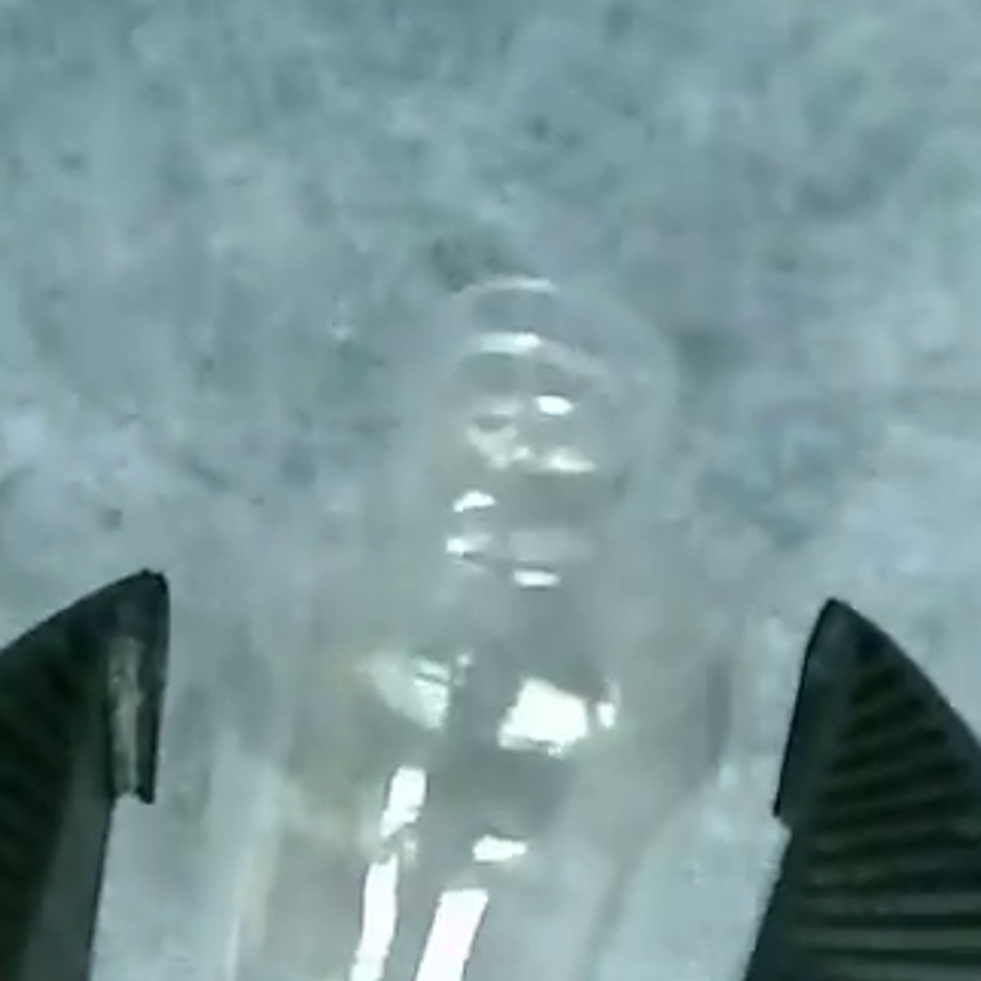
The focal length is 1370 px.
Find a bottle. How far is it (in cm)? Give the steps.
Position in the image: (501, 708)
Endpoints: (298, 645), (669, 817)
Apparent size = sqrt((669 - 298)^2 + (817 - 645)^2) = 409 px
True size ≈ 4.4 cm
Depth = focal length * true size / apparent size = 1370 * 4.4 / 409 = 14.7 cm
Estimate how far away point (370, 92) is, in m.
0.112
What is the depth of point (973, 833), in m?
0.090
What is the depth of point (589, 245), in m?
0.115
